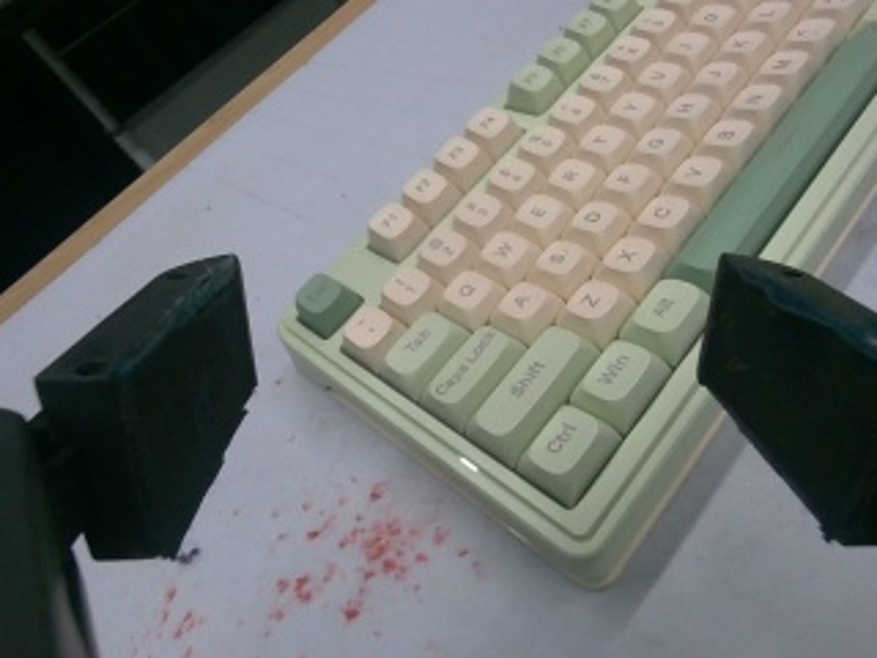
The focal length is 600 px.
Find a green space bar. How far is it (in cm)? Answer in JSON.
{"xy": [735, 231], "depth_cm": 16.8}
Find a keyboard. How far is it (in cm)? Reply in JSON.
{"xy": [694, 130], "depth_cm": 20.0}
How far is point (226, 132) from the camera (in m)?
0.42
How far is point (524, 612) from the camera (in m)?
0.15
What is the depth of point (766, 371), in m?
0.09
